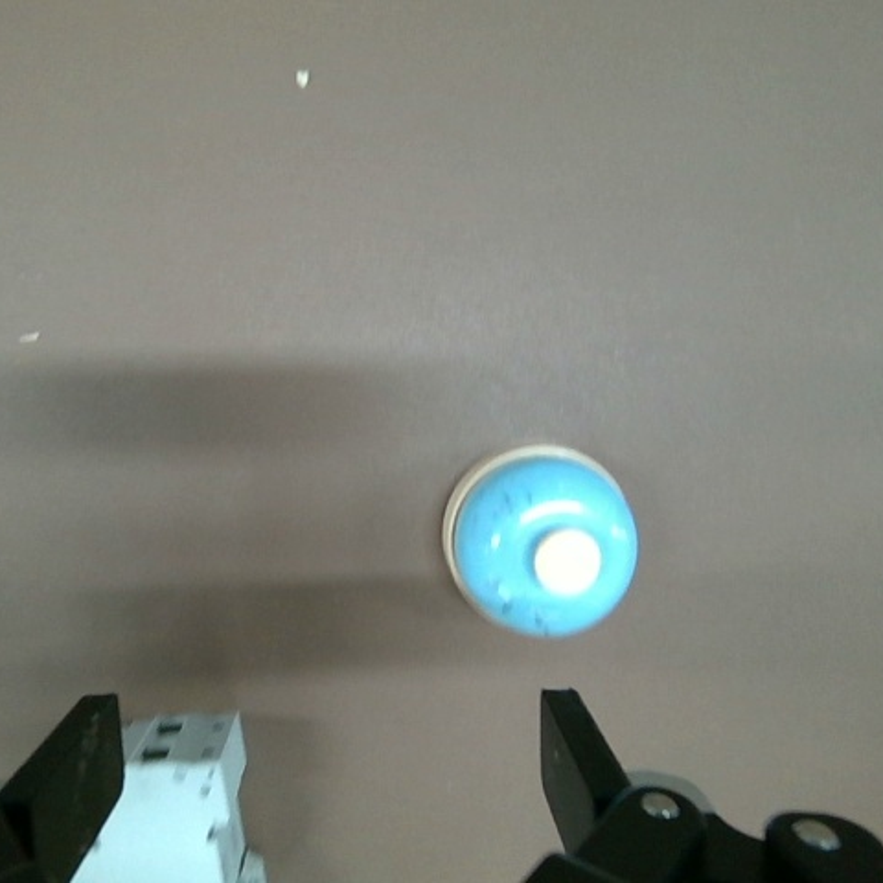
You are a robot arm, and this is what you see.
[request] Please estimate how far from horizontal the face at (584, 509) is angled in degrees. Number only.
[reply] 30
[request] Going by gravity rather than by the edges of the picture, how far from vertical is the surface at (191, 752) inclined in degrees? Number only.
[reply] 2
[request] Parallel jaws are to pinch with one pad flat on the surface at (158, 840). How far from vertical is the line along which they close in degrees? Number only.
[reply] 1
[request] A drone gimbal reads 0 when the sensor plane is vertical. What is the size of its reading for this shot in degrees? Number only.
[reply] 83
